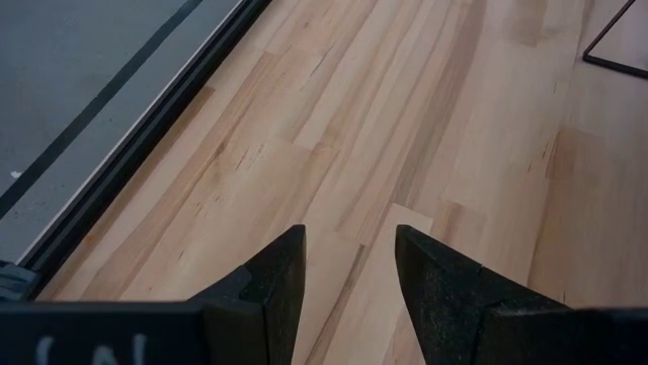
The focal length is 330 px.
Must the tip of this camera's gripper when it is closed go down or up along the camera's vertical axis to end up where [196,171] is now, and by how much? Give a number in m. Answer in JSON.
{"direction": "up", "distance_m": 0.034}

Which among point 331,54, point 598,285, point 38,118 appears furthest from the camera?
point 38,118

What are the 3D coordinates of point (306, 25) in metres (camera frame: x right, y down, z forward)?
(-0.026, -0.207, 0.424)

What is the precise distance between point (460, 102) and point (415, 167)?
101 mm

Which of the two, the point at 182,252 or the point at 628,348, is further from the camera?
the point at 182,252

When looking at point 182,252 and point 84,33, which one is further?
point 84,33

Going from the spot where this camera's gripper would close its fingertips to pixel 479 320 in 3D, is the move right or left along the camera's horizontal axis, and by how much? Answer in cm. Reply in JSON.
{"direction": "right", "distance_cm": 1.8}

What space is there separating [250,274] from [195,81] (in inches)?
14.29

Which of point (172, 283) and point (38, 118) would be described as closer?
point (172, 283)

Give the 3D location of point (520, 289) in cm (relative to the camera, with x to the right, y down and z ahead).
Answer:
(3.9, 2.1, 6.5)

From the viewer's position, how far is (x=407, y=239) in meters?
0.094

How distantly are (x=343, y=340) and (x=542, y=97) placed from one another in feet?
1.117

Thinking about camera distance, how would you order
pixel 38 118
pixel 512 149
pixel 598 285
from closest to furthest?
pixel 598 285, pixel 512 149, pixel 38 118

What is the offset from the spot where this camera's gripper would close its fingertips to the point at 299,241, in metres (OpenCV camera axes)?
(-0.018, -0.003, -0.018)

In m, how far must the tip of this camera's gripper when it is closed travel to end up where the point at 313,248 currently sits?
0.199

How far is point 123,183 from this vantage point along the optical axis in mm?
331

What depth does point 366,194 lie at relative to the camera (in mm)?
325

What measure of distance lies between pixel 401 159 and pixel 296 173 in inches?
4.33

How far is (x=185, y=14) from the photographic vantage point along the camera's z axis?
1.669 m

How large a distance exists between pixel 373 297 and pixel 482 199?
5.72 inches

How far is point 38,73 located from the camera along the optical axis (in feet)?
5.061

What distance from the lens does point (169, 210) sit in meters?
0.321

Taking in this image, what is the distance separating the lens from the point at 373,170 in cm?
33.6

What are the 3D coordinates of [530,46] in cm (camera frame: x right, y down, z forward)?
(25.3, -17.3, 40.3)

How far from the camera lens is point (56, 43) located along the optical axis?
1623 mm

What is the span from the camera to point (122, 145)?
33.7cm

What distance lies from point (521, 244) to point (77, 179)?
1528mm
